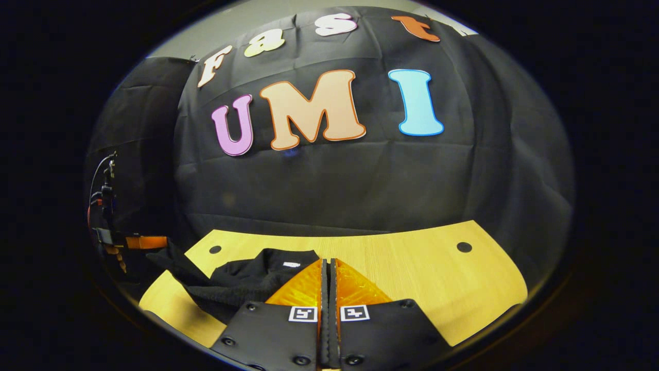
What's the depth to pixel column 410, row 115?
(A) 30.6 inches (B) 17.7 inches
(B) 17.7 inches
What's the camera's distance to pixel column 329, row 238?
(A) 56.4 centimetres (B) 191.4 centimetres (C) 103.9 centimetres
(A) 56.4 centimetres
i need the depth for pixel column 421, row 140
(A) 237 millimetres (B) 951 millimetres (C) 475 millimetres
(C) 475 millimetres
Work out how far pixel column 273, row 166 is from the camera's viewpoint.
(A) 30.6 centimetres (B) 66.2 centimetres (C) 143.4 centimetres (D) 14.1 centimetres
(B) 66.2 centimetres
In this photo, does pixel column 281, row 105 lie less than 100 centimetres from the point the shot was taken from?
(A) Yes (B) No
(A) Yes
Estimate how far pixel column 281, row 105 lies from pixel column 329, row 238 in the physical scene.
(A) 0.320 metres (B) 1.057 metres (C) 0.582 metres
(C) 0.582 metres
